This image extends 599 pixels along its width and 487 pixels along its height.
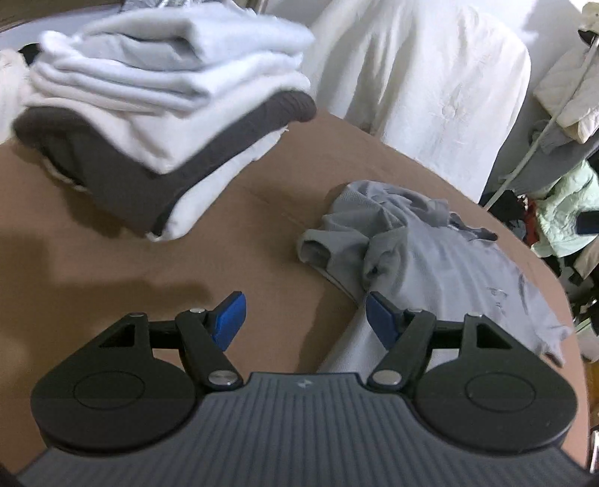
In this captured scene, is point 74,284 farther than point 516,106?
No

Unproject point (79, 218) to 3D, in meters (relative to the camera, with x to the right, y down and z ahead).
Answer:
(-0.296, -0.039, 0.279)

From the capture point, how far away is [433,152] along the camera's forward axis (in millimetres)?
831

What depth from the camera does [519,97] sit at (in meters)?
0.677

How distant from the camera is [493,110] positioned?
0.717m

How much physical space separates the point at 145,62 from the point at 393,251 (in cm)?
34.2

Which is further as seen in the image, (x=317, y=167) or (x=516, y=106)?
(x=516, y=106)

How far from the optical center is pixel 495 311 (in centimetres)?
43.5

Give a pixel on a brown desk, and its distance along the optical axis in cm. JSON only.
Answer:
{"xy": [94, 270], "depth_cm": 25.2}

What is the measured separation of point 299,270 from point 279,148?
0.911 feet

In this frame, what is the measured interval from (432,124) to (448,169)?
0.553 ft

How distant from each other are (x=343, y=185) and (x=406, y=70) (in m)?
0.521

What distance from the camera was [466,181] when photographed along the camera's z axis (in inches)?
33.59

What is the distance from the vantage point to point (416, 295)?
15.19 inches

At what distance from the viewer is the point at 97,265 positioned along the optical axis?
0.843ft

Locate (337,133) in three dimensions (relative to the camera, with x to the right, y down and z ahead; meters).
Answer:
(0.083, -0.288, 0.655)

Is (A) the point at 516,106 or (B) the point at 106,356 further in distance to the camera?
(A) the point at 516,106

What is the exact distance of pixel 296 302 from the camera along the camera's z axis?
12.83 inches
